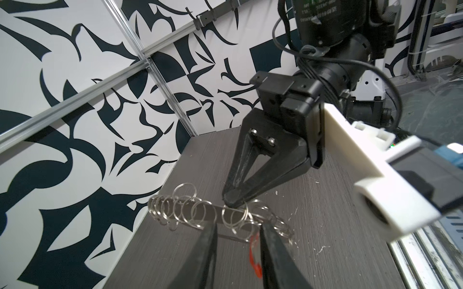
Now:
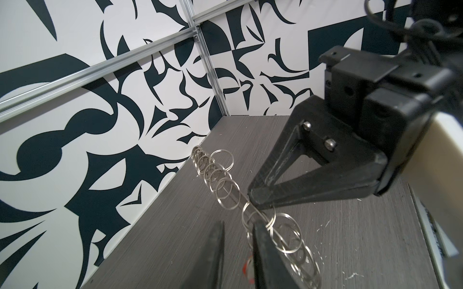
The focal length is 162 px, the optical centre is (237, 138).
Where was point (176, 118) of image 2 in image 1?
[141, 150]
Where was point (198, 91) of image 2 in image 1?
[160, 118]
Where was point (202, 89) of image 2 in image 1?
[164, 116]
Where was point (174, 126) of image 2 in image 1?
[140, 158]
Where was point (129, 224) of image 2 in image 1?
[103, 277]
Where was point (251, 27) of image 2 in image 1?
[199, 52]
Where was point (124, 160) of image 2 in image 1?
[87, 207]
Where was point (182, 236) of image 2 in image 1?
[165, 268]
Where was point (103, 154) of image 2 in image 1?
[61, 207]
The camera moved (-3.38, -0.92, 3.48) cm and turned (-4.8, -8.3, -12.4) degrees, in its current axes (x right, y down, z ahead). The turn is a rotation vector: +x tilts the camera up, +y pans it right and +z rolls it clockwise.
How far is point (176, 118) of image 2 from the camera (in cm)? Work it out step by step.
In image 1: (141, 150)
Lens distortion: small
Corrected for the turn = (141, 150) rotated by (4.8, 8.3, 12.4) degrees = (171, 119)
Shift in x = 171 - 176 = -5 px, too small to triangulate
Depth by eye ≈ 70.4 cm
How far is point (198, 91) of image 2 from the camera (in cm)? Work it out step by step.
In image 1: (160, 118)
Lens distortion: small
Corrected for the turn = (160, 118) rotated by (4.8, 8.3, 12.4) degrees = (193, 92)
Shift in x = 193 - 198 = -5 px, too small to triangulate
Depth by eye ≈ 80.8 cm
